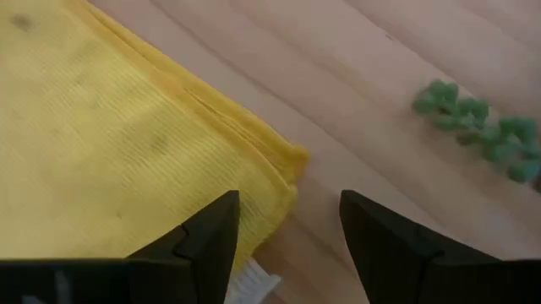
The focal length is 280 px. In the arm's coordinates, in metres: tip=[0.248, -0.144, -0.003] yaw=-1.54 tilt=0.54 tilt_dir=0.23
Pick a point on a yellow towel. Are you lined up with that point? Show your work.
Yellow towel: at (128, 143)
Spot straight below the gripper: (296, 199)
Error right in the image: about -0.075 m
Error up in the image: about 0.024 m
Image right, in the arm's axes = (cos(yaw), sin(yaw)) = (cos(-1.54), sin(-1.54)) = (0.031, -1.000)
Image up, in the arm's axes = (-sin(yaw), cos(yaw)) = (1.000, 0.031)
Move = error right * image right + error up * image up = -0.075 * (0.031, -1.000) + 0.024 * (1.000, 0.031) = (0.022, 0.076) m
Target = tip + move = (0.248, -0.144) + (0.022, 0.076) = (0.270, -0.068) m
Distance to move = sqrt(0.022^2 + 0.076^2) = 0.079 m
Lined up (within 0.02 m)? 0.079 >= 0.02, so no
